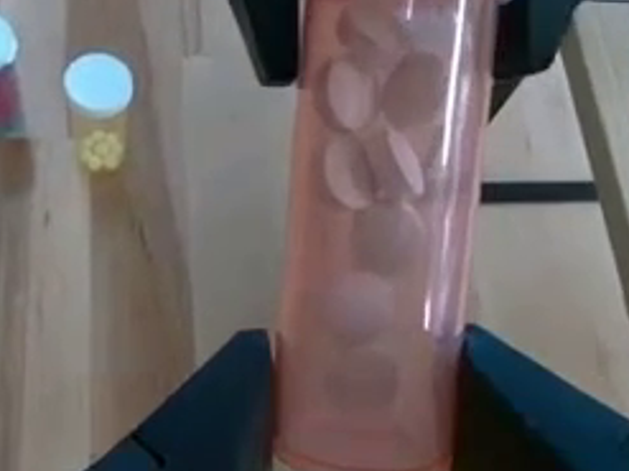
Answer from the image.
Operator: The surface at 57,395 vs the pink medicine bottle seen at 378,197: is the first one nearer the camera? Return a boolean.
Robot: False
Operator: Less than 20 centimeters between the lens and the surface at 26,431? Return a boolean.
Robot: False
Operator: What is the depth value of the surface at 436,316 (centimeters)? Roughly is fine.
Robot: 10 centimeters
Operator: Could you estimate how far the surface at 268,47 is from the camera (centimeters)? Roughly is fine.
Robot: 13 centimeters
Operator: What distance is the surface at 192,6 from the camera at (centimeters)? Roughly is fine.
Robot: 42 centimeters
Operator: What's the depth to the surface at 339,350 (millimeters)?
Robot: 103 millimeters
